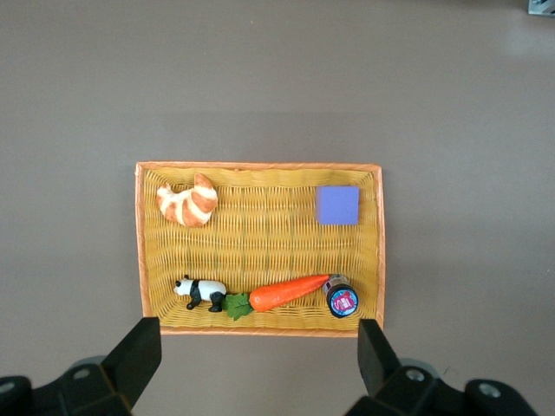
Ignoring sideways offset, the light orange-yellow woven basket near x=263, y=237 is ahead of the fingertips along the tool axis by 17.2 in.
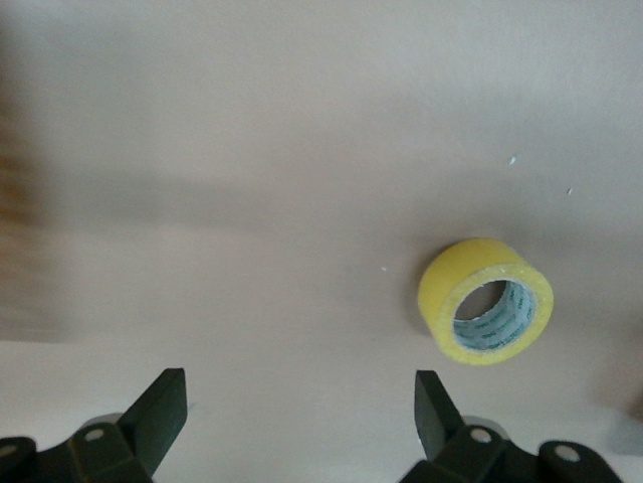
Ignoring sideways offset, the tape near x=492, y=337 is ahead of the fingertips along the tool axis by 8.1 in.
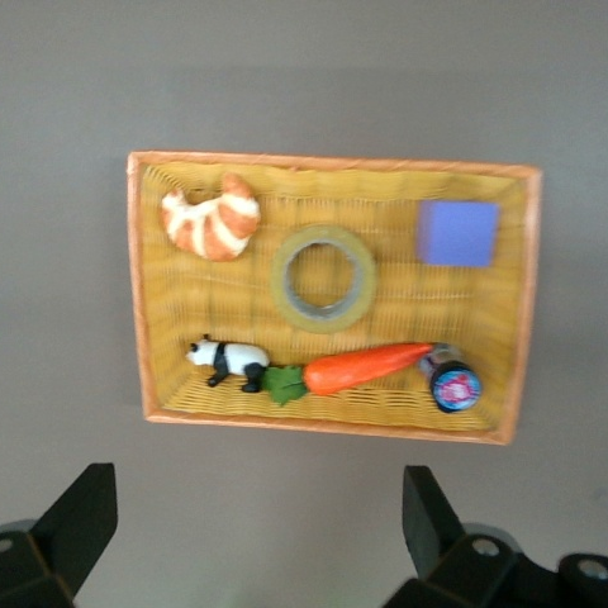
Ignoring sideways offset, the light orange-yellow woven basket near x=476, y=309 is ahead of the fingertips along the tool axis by 15.0 in.
